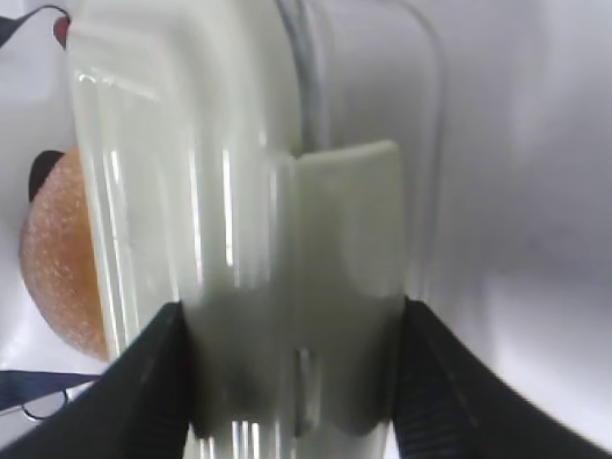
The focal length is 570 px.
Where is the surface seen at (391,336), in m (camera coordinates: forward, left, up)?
(0.103, -0.015, -0.019)

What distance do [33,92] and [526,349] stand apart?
0.289m

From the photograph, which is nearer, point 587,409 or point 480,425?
point 480,425

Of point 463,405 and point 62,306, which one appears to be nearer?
point 463,405

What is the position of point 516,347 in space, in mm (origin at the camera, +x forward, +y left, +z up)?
(129, -47, -26)

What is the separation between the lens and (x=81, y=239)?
0.271 meters

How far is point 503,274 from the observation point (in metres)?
0.127

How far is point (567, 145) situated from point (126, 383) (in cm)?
8.8

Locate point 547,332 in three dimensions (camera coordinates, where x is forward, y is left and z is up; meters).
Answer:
(0.121, -0.051, -0.021)

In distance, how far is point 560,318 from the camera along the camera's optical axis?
4.64 inches

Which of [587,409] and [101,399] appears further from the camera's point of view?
[587,409]

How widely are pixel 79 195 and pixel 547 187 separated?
8.83 inches

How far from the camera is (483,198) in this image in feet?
0.415

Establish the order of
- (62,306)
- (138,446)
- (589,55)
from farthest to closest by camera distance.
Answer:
(62,306) → (589,55) → (138,446)

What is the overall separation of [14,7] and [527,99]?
1.557 ft

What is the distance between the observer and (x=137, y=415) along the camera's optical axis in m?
0.077

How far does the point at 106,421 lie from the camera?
75mm

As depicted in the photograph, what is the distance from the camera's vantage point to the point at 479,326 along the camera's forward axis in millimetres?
136

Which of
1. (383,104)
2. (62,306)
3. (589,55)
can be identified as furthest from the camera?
(62,306)

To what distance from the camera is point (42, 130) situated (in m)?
0.310

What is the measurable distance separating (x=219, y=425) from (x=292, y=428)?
0.022 metres

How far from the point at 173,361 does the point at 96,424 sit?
21 millimetres

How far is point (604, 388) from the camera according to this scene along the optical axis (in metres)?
0.114
